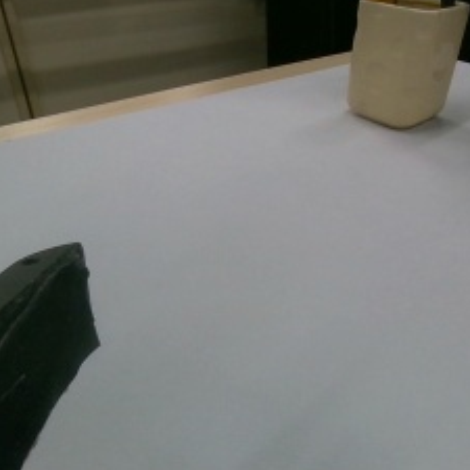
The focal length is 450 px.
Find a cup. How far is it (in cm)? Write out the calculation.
Position in the image: (408, 32)
Opposite edges: (355, 51), (451, 69)
Span in pixels = √((451 - 355)² + (69 - 51)²) = 98 px
True span ≈ 9.1 cm
Distance = focal length · true span / span in pixels = 450 · 9.1 / 98 = 41.8 cm
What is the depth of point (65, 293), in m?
0.082
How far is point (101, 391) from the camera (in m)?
0.194
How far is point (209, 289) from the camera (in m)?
0.250
